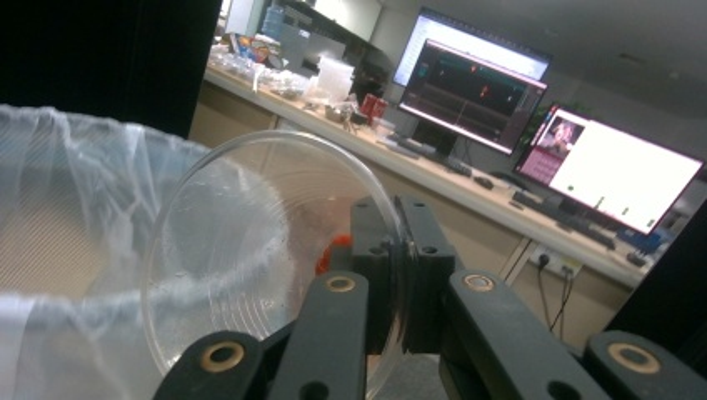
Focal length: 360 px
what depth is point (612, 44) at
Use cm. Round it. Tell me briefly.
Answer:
Around 353 cm.
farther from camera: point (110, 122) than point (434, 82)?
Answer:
nope
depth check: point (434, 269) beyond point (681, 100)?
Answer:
nope
